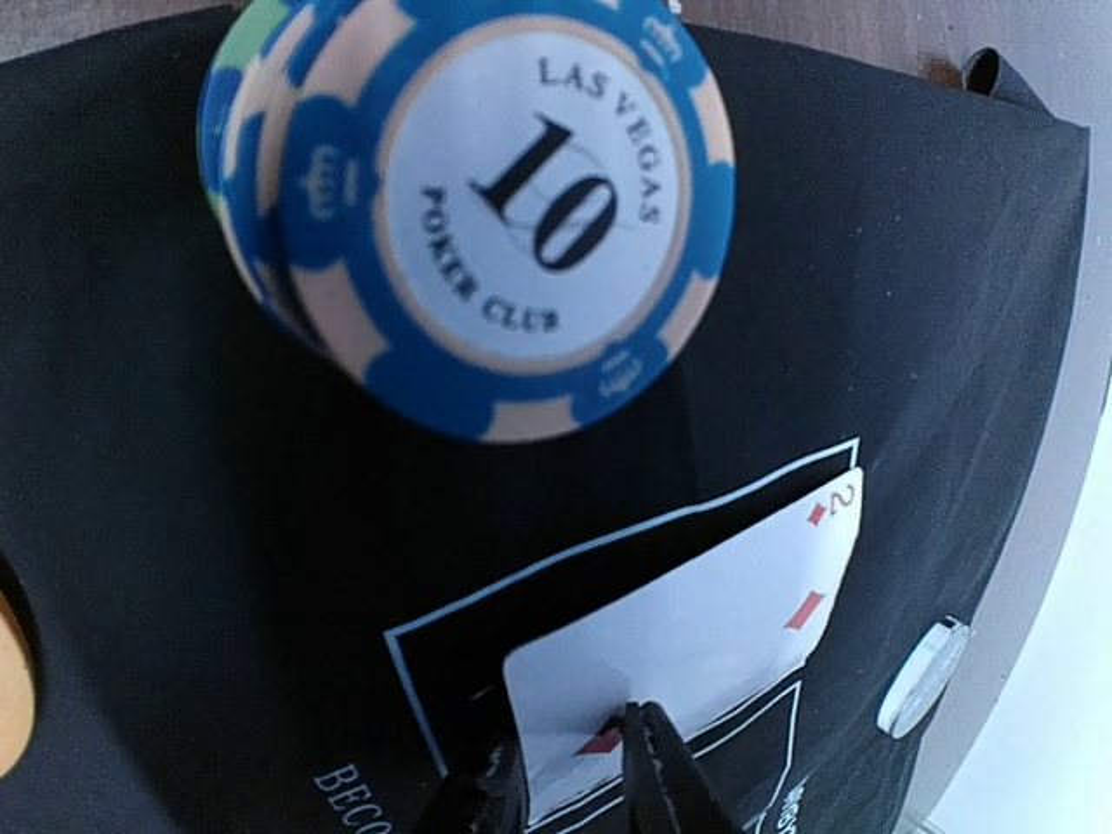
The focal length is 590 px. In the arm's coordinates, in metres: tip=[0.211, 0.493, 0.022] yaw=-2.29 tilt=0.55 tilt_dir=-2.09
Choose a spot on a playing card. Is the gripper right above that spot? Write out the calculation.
Playing card: pixel (727, 624)
Spot straight below the gripper: (569, 725)
Gap right in the image ≈ 0.035 m
Gap up in the image ≈ 0.007 m
Image right, in the arm's axes = (cos(yaw), sin(yaw)) = (cos(-2.29), sin(-2.29)) = (-0.659, -0.752)
Image up, in the arm's axes = (-sin(yaw), cos(yaw)) = (0.752, -0.659)
Move = gap right * image right + gap up * image up = 0.035 * (-0.659, -0.752) + 0.007 * (0.752, -0.659) = (-0.018, -0.031) m
Goal = tip + move = (0.211, 0.493) + (-0.018, -0.031) = (0.193, 0.462) m
Length of the move = sqrt((-0.018)^2 + (-0.031)^2) = 0.036 m
Lined up (within 0.02 m)? 0.036 >= 0.02, so no
